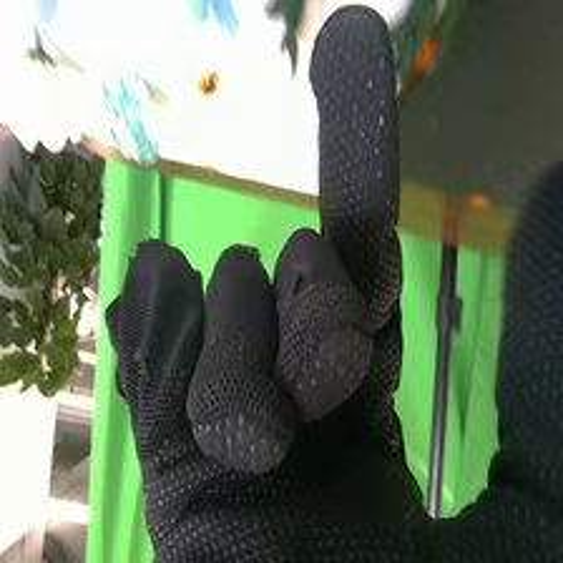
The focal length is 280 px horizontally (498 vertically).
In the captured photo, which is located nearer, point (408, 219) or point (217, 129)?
point (217, 129)

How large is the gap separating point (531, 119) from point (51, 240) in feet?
10.125

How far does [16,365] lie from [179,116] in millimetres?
3055

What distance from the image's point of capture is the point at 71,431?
3543 millimetres

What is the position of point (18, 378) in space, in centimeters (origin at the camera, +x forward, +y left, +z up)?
(236.6, 223.1, -46.6)

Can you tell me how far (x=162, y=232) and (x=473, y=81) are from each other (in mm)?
1335

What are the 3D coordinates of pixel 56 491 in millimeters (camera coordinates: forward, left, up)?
(3232, 2618, -1368)

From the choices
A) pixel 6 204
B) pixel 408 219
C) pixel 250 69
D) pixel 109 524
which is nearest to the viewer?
pixel 250 69

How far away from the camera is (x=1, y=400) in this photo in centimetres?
243.4

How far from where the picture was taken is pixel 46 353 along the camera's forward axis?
249.1 cm

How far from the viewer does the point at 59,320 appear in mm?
2541

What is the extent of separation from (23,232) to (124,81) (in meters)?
2.945

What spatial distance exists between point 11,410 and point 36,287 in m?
0.725

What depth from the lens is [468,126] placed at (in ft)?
0.616

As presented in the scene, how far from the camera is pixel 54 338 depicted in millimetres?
2513

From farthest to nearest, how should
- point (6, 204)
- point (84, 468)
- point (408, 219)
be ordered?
point (84, 468)
point (6, 204)
point (408, 219)

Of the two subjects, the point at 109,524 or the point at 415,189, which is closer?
the point at 415,189

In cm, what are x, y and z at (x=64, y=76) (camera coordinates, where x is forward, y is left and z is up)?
(19.4, 15.2, 7.9)

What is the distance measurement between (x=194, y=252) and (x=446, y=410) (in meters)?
1.088

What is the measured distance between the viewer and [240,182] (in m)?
0.362

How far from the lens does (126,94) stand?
20.6 centimetres

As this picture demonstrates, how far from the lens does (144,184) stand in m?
1.278
